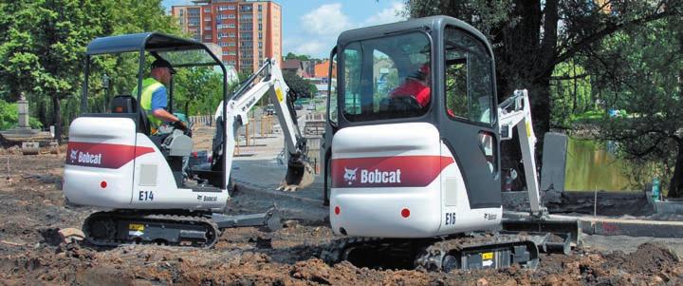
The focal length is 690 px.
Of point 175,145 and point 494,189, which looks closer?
point 494,189

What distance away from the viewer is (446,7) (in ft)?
40.3

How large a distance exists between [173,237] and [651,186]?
29.7 feet

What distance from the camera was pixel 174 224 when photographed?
864 cm

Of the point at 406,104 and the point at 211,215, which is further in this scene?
the point at 211,215

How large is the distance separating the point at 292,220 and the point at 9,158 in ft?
60.9

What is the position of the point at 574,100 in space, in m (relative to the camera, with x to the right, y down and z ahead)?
(4.83, -0.89, 14.27)

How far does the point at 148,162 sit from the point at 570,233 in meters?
5.10

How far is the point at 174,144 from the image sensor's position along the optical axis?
8.54 metres

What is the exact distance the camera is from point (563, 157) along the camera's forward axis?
8.16 m

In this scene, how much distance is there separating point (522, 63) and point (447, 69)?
681cm

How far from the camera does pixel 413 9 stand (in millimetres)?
13023

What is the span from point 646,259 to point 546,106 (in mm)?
6684

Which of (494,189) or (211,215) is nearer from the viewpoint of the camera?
(494,189)

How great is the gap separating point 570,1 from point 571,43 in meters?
0.78

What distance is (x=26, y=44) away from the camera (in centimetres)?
3127

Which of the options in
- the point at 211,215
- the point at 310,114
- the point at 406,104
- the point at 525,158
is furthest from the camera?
the point at 310,114

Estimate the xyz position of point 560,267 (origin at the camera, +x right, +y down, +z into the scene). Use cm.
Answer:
(226, 128, 710)

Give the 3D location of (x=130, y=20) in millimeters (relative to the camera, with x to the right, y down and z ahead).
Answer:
(-11086, -6427, 36125)

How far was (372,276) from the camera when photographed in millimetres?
6109

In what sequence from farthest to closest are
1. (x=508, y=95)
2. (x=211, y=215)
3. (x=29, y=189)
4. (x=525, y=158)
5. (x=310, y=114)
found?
1. (x=310, y=114)
2. (x=29, y=189)
3. (x=508, y=95)
4. (x=211, y=215)
5. (x=525, y=158)

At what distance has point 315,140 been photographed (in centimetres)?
2736

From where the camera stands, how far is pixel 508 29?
41.8 ft
